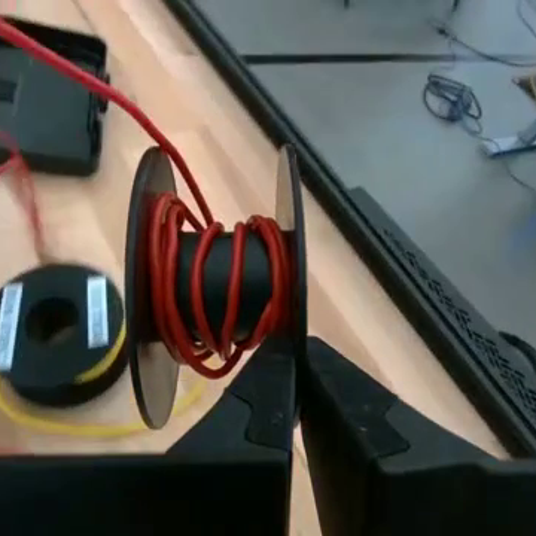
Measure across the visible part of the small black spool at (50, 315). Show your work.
Real span: about 7.0 cm
Endpoints: (48, 266), (54, 407)
Apparent span = sqrt((54 - 48)^2 + (407 - 266)^2) = 141 px
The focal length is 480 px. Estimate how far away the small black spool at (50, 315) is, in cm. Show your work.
Depth = focal length * real span / apparent span = 480 * 7.0 / 141 = 23.8 cm
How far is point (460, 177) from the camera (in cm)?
207.3
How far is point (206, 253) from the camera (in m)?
0.114
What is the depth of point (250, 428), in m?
0.064
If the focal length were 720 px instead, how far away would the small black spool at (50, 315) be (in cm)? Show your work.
Depth = focal length * real span / apparent span = 720 * 7.0 / 141 = 35.7 cm
